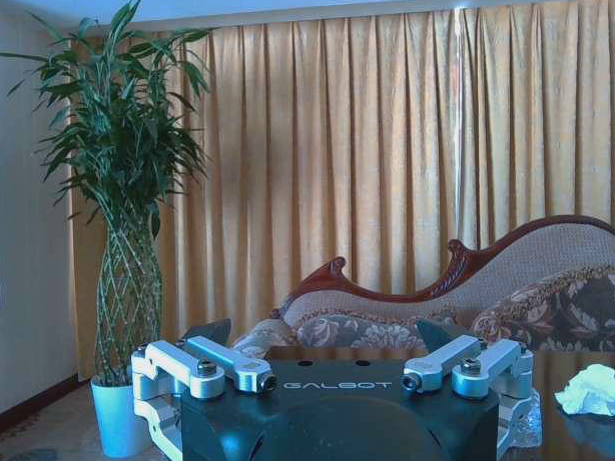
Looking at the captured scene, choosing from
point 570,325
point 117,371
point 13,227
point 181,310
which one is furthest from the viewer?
point 181,310

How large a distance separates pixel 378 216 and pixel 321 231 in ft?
1.196

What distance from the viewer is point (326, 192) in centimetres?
248.7

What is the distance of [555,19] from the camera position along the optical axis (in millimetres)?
2374

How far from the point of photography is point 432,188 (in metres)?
2.387

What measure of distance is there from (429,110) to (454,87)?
0.202 metres

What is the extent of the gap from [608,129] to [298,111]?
184.1 centimetres

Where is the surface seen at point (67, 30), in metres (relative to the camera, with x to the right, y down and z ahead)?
(-1.443, -1.206, 2.360)

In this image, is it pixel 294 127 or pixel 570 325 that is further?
pixel 294 127

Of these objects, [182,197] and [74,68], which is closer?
[74,68]

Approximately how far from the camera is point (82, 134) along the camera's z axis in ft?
5.812

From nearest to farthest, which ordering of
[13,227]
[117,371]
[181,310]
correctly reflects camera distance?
[117,371] → [13,227] → [181,310]

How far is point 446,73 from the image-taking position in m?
2.397

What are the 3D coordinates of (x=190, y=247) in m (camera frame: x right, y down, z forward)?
(-0.762, 0.112, 2.572)

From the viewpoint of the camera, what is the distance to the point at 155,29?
247.0 centimetres

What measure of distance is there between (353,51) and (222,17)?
0.824m

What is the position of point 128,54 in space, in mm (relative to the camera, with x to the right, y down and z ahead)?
(-892, -880, 1960)

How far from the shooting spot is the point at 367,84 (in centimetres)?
245.2

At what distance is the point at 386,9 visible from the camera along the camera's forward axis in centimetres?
237.9

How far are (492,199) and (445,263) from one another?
19.20 inches

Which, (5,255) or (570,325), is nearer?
(570,325)

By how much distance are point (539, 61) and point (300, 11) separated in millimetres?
1468

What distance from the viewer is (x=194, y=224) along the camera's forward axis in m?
2.572
